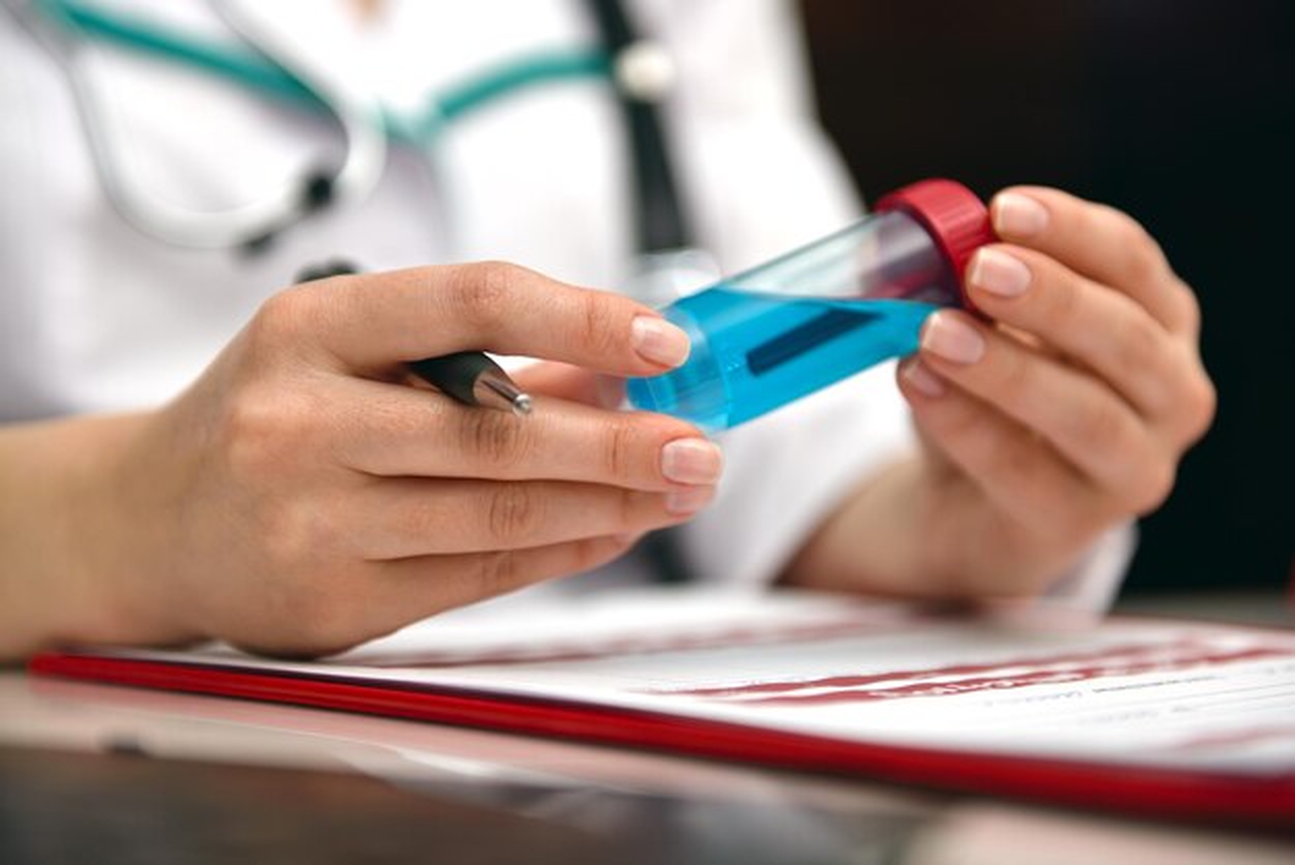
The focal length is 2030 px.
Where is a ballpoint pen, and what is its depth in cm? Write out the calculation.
Location: (452, 367)
Edge pixels: (307, 267), (524, 414)
Span in pixels = √((524 − 307)² + (414 − 267)²) = 262 px
Physical span ≈ 5.7 cm
Depth = focal length × physical span ÷ span in pixels = 2030 × 5.7 ÷ 262 = 44.2 cm
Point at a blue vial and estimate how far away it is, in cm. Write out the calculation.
Location: (820, 309)
Edge pixels: (642, 408), (985, 214)
Span in pixels = √((985 − 642)² + (408 − 214)²) = 394 px
Physical span ≈ 9.4 cm
Depth = focal length × physical span ÷ span in pixels = 2030 × 9.4 ÷ 394 = 48.4 cm
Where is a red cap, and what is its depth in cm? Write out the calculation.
Location: (946, 220)
Edge pixels: (913, 185), (975, 307)
Span in pixels = √((975 − 913)² + (307 − 185)²) = 137 px
Physical span ≈ 3.3 cm
Depth = focal length × physical span ÷ span in pixels = 2030 × 3.3 ÷ 137 = 48.9 cm
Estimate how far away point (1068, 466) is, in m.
0.559
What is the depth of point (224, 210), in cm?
62.8
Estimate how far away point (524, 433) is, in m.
0.444
